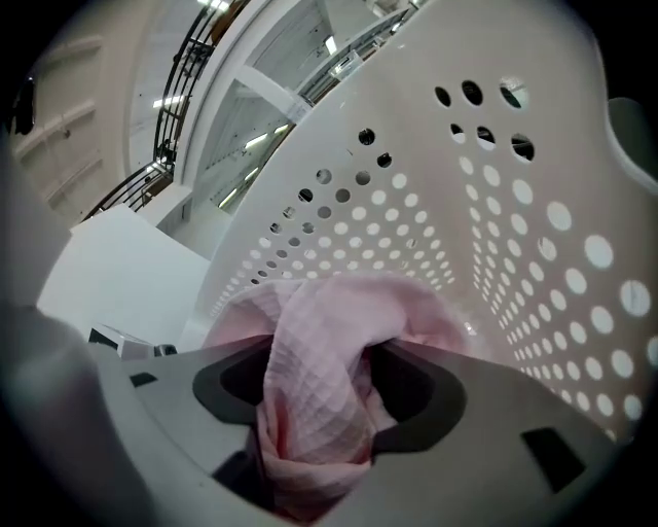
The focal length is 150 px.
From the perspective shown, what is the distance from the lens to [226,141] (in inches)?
102.37

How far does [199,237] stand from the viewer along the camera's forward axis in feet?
11.232

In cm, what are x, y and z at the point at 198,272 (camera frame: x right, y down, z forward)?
(-98.8, 8.6, 99.5)

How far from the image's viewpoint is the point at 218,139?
216.0 cm

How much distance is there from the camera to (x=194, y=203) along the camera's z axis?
9.893ft

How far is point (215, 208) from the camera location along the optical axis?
3939 mm

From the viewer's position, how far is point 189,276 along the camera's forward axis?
3.026 feet

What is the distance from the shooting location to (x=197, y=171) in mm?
2183

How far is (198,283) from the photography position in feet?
3.117

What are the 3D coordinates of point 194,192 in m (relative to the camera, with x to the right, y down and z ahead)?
(-2.929, -1.503, 2.652)

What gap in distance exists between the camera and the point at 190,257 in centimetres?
100.0
